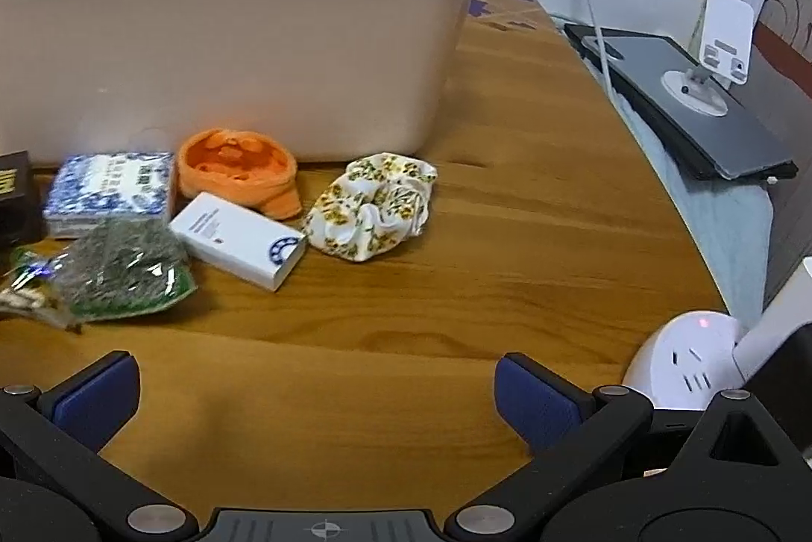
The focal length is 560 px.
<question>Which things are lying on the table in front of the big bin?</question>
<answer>There is a floral scrunchie, a small white box, an orange fabric item, a blue and white packet, a clear packet with green edging and a black box.</answer>
<question>For my lab report, what is the width of the orange pouch seen at (238, 167)?</question>
<answer>0.039 metres</answer>
<question>Is the floral scrunchie seen at (372, 204)'s width bigger than 0.08 metres? (yes/no)</question>
<answer>no</answer>
<question>I need the actual distance from the orange pouch seen at (238, 167) to the white box seen at (243, 242), not the on-screen one.</question>
<answer>0.056 metres</answer>
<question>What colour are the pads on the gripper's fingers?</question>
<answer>Blue</answer>
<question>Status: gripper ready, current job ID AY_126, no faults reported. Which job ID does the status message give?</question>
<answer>Job ID AY_126</answer>
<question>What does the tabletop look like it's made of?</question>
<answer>It seems to be made of wood.</answer>
